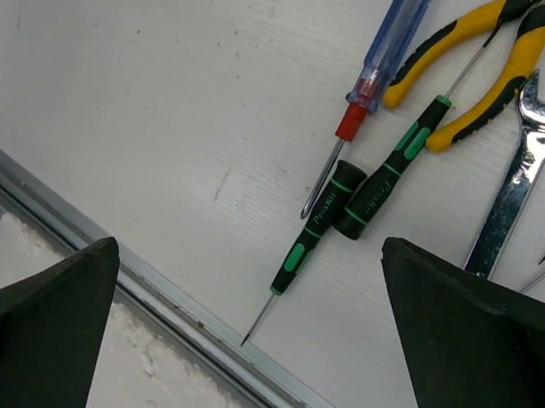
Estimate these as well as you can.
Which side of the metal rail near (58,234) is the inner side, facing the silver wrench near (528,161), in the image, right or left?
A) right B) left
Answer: A) right
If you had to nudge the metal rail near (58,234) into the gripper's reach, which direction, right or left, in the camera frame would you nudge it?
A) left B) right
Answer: B) right
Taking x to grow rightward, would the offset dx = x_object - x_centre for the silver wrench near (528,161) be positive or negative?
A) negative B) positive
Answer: B) positive
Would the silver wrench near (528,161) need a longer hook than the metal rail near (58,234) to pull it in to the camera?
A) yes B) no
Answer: B) no
